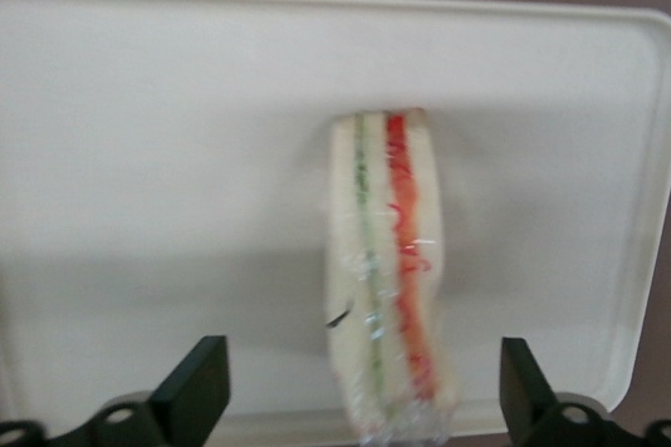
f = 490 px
Compute the lateral displacement of the sandwich located at column 382, row 284 from the center of the fingertips. 0.3 centimetres to the right
Before grasping the tray located at column 125, row 83, what lateral and vertical alignment move is needed? 12.2 centimetres to the left and 9.1 centimetres up
My hand camera: how far up or down to the sandwich located at column 382, row 284 from my aim? 0.2 centimetres up
What depth does the camera see the sandwich located at column 382, row 284 at? 21.5 centimetres
How far ahead along the tool axis is the tray located at column 125, row 83 from the TCP? 8.8 centimetres
